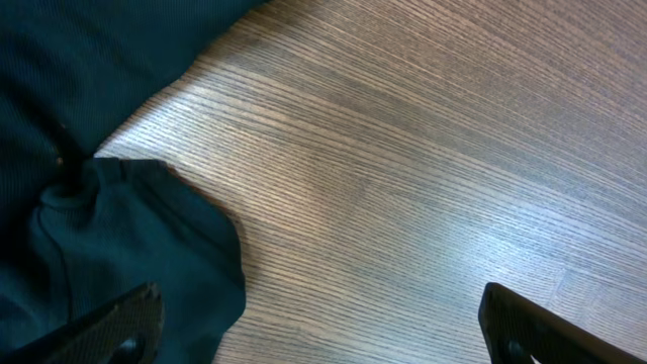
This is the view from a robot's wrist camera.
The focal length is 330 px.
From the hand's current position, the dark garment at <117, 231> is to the left.
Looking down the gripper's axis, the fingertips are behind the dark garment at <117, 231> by 4.3cm.
